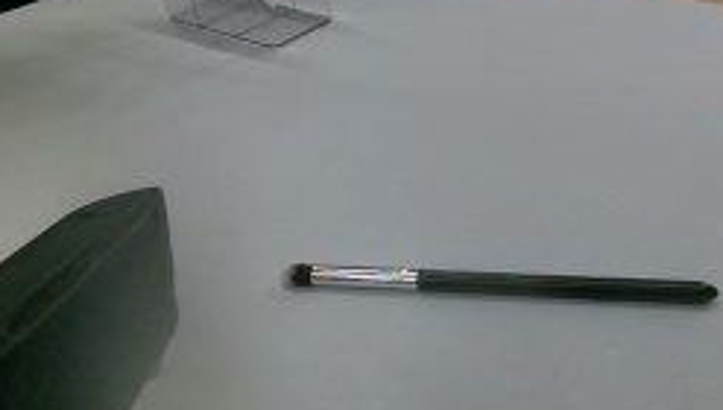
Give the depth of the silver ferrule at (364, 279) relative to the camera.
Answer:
The estimated depth of the silver ferrule at (364, 279) from the camera is 24.3 cm.
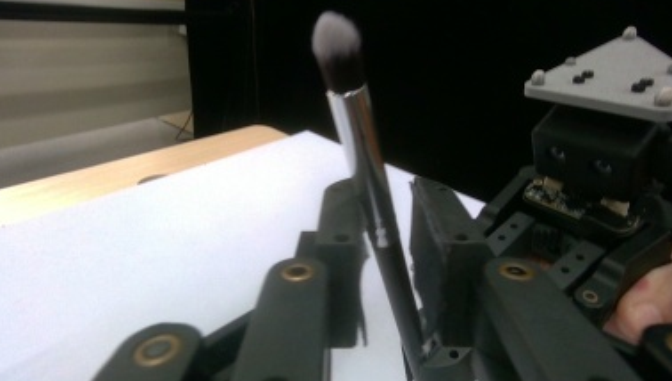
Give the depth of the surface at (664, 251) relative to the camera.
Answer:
The estimated depth of the surface at (664, 251) from the camera is 15.2 cm.
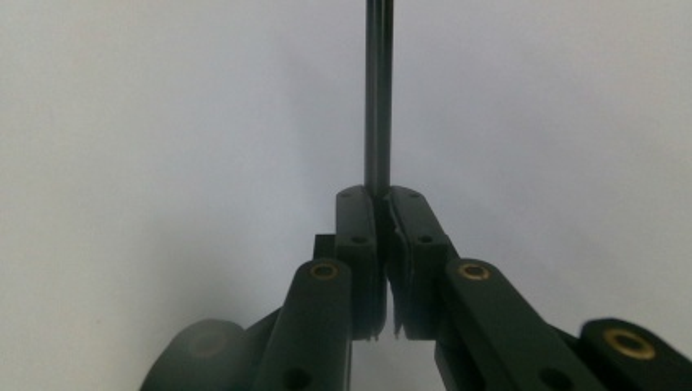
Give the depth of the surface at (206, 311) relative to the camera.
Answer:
The estimated depth of the surface at (206, 311) from the camera is 14.6 cm.
